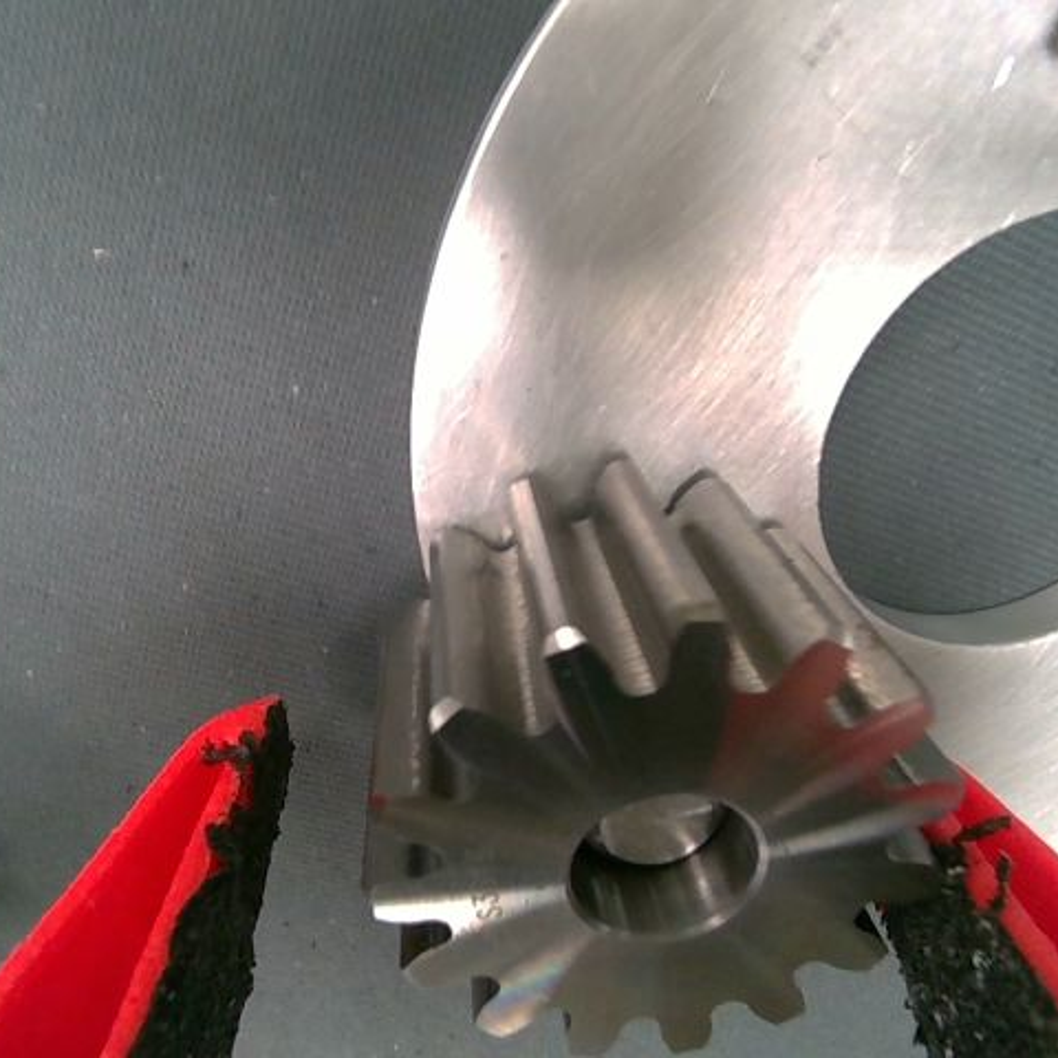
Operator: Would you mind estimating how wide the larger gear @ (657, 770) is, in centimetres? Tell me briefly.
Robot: Roughly 5.0 centimeters.
